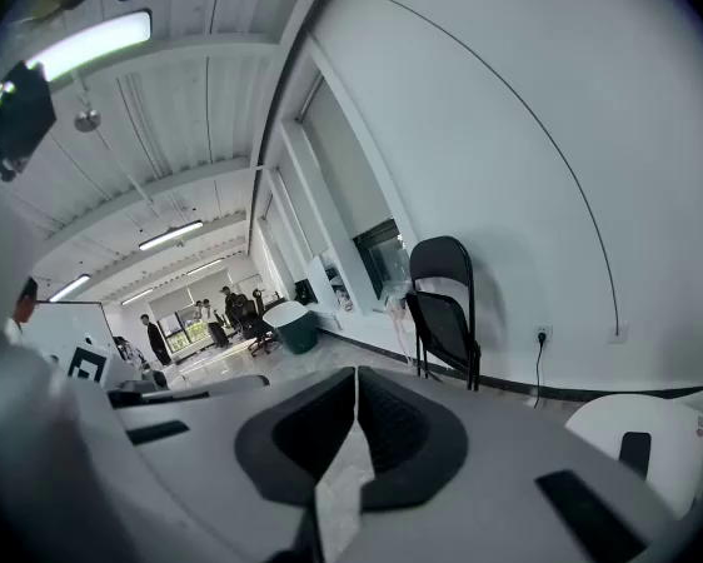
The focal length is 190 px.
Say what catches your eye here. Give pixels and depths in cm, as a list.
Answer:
- chair (444, 305): 71.6 cm
- distance (190, 323): 431.1 cm

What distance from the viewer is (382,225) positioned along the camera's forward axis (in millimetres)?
1471

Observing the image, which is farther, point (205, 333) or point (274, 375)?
point (205, 333)

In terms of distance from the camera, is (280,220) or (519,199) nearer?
(519,199)

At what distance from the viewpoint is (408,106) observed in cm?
66.3

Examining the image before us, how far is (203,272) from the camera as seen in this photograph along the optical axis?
4499 millimetres

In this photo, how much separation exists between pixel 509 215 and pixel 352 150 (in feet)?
3.84

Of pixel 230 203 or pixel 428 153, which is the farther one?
pixel 230 203

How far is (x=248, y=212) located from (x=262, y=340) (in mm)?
2697

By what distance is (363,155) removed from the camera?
1199 millimetres

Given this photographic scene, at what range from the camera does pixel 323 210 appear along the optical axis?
1.67 metres

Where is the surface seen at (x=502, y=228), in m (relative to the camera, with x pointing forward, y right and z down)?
(0.620, 0.603, -0.209)

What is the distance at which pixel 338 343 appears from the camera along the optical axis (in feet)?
8.25

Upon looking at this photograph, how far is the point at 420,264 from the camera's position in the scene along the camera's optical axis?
0.95m

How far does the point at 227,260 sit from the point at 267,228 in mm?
1900

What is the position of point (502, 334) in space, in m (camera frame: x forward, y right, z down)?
(0.781, 0.751, 0.271)

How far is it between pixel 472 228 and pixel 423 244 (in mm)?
243

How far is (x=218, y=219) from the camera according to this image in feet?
11.62
